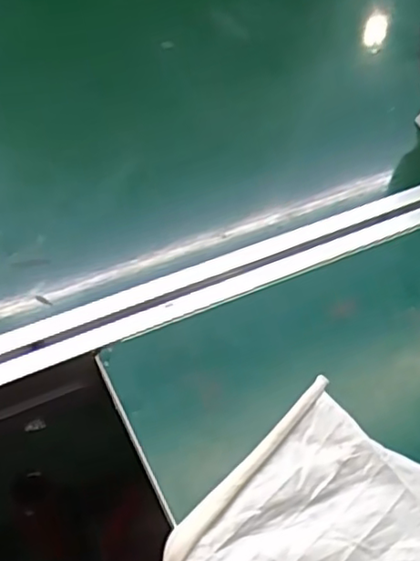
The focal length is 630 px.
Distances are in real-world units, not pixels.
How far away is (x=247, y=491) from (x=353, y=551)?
68 mm

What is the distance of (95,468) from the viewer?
873 millimetres

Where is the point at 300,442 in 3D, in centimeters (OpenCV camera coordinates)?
(5.5, 10.0, 38.0)

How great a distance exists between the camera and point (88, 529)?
890mm

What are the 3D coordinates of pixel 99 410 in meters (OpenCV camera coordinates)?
(-0.143, 0.170, 0.836)

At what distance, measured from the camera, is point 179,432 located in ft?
2.697

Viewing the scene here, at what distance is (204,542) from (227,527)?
15 millimetres

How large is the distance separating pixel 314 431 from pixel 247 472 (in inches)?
2.02

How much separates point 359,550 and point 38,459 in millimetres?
613

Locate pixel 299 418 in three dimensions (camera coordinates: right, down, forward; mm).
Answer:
(56, 86, 386)

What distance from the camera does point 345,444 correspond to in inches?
14.70

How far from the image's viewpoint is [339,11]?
4.152ft

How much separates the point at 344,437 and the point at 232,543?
0.093m

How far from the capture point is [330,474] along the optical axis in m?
0.361

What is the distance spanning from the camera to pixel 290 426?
0.382 m

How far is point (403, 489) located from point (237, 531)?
10.0 centimetres

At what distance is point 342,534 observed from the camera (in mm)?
340

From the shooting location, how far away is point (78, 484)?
2.871 feet

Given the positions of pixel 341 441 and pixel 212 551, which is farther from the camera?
pixel 341 441
